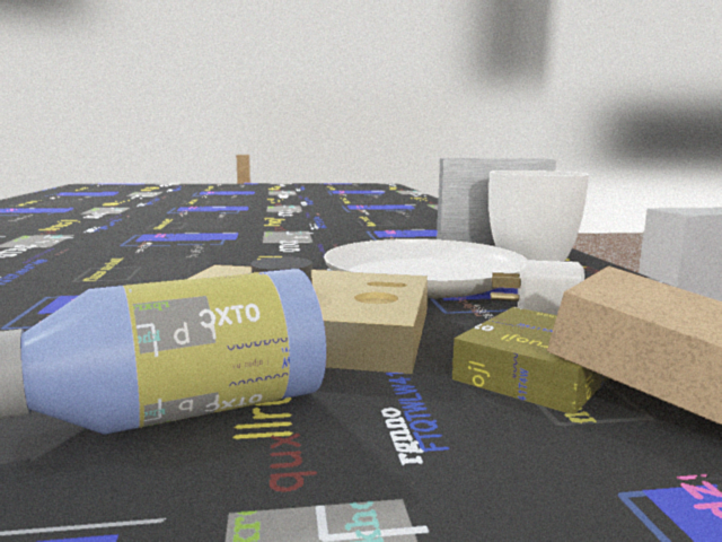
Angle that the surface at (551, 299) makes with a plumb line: 0 degrees
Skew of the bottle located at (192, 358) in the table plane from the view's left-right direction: 27 degrees
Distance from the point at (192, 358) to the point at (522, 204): 33.8 centimetres
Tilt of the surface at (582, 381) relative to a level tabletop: 90 degrees
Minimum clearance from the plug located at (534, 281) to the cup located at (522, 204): 11.6 centimetres
